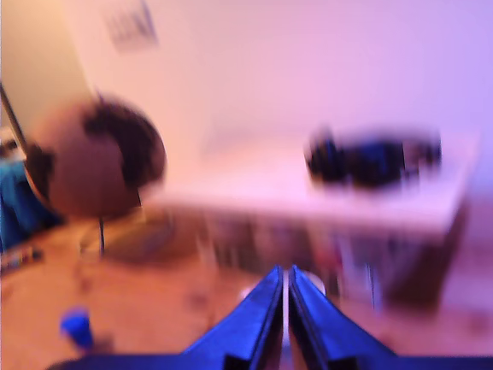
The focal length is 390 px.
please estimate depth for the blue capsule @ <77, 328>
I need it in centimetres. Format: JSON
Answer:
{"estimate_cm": 49.6}
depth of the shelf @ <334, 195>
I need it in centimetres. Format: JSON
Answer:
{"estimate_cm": 48.6}
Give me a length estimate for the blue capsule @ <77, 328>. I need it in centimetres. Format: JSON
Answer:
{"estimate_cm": 4.9}
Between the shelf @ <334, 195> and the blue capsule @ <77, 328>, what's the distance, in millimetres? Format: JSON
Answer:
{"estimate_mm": 367}
